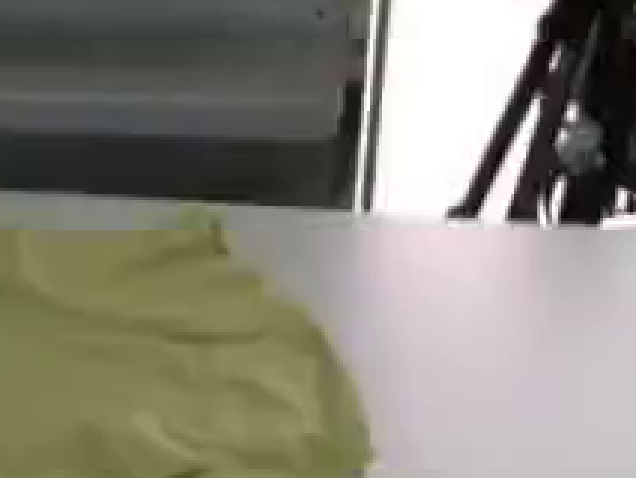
Please verify whether the lens is less than 1.1 m from the spot at pixel (547, 273). (yes/no)
Answer:
yes
which of the spot at pixel (362, 267) and the spot at pixel (386, 446) does the camera see from farther away
Reply in plain English.
Answer:
The spot at pixel (362, 267), by depth.
What's the depth to the spot at pixel (583, 144)? (in m) Round it. Reply in plain English.
Answer:
It's about 1.07 m away.
distance from camera to the spot at pixel (538, 168)? (in m) Round it. Reply in plain English.
Answer:
The depth is 1.10 m.
